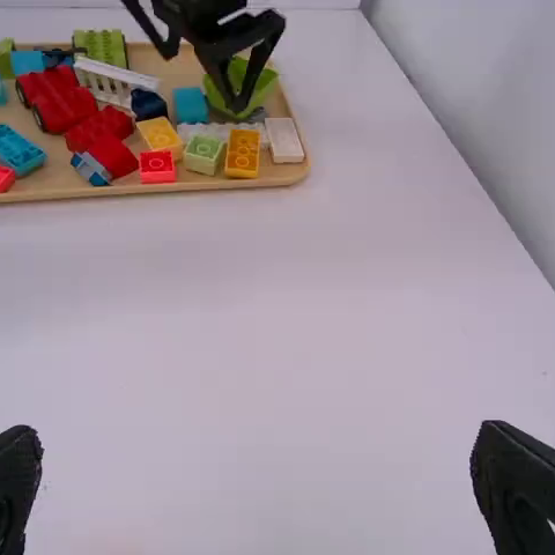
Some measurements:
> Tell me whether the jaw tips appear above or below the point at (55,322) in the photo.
Below
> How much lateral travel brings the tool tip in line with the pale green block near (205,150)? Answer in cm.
Left 5.4 centimeters
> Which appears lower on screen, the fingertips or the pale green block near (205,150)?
The fingertips
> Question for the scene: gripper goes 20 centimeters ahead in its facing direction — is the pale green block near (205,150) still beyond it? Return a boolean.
True
